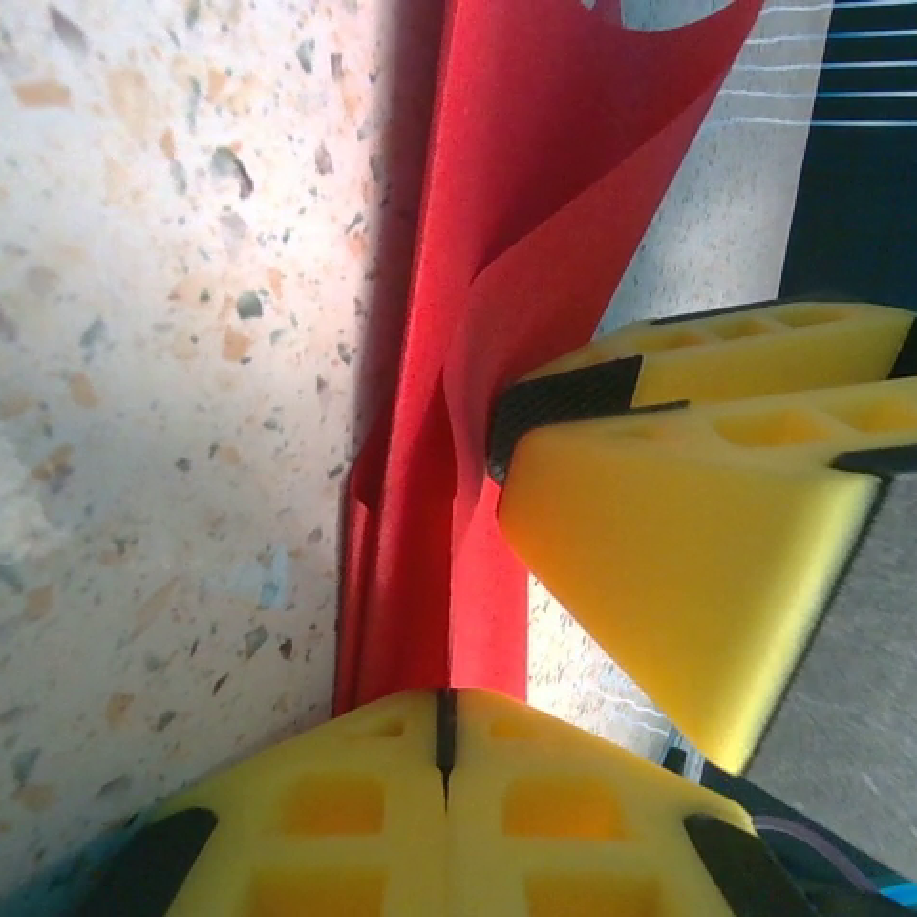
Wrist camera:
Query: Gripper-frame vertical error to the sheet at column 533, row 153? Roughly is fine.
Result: Up 0.06 m
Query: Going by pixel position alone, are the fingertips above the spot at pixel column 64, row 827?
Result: Yes
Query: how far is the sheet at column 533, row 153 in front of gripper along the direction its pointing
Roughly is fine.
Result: 0.03 m
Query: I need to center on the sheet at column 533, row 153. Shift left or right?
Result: Right
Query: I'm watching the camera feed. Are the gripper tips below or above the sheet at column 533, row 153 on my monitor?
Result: Below
